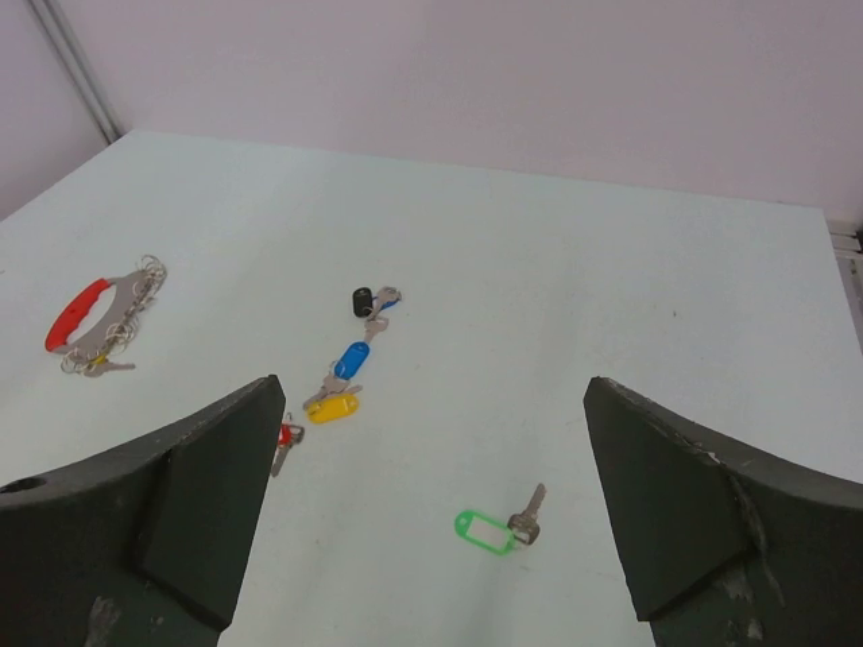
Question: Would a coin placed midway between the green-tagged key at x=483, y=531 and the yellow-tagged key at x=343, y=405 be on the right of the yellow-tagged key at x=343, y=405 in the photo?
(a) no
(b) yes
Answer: (b)

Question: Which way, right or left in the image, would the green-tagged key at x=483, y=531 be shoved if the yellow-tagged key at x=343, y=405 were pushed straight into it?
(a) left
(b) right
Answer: (b)

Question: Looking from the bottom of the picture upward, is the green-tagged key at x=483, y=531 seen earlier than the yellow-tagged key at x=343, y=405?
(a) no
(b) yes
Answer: (b)

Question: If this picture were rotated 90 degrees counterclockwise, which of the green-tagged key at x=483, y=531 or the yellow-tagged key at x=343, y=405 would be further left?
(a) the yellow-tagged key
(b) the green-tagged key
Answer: (a)

